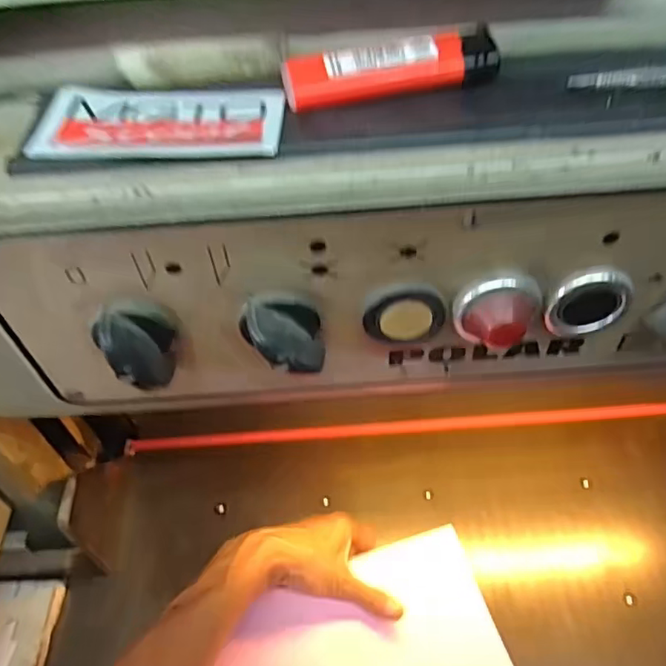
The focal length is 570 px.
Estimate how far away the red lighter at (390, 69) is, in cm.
21.0
